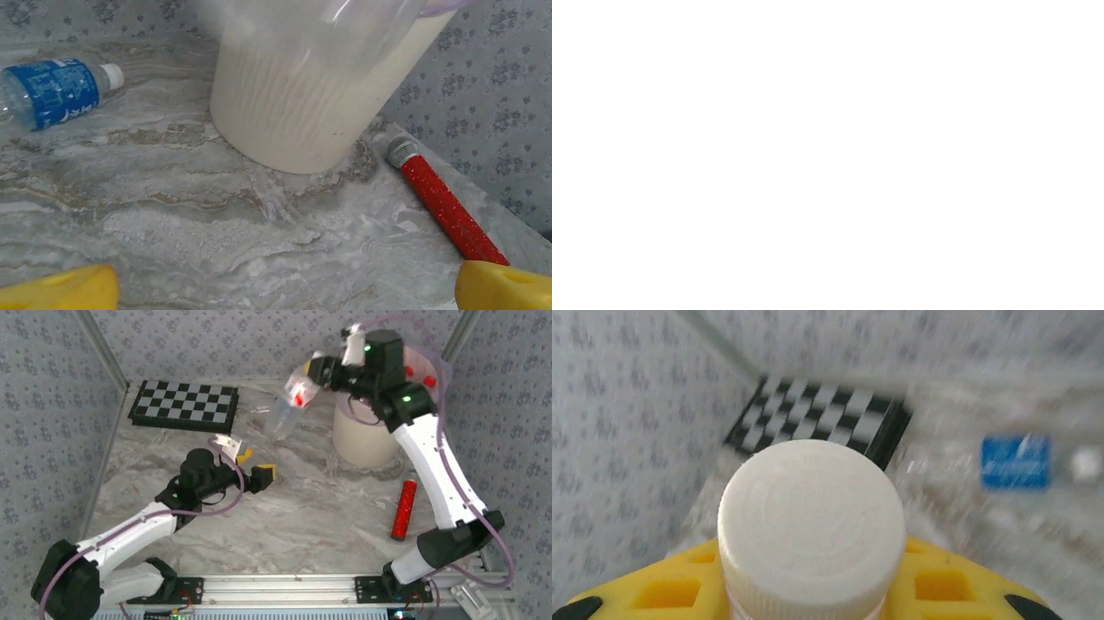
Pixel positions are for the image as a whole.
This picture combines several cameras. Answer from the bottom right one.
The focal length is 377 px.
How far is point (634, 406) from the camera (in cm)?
75.4
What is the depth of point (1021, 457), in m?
0.419
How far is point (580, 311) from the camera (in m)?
0.672
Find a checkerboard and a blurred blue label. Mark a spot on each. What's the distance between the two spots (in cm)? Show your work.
Checkerboard: pixel (820, 419), depth ≈ 66.6 cm
Blurred blue label: pixel (1017, 462), depth ≈ 42.0 cm
Difference across the image ≈ 21.2 cm
Depth difference = 66.6 − 42.0 = 24.6 cm
Distance = √(difference across the image² + depth difference²) = √(21.2² + 24.6²) = 32.5 cm
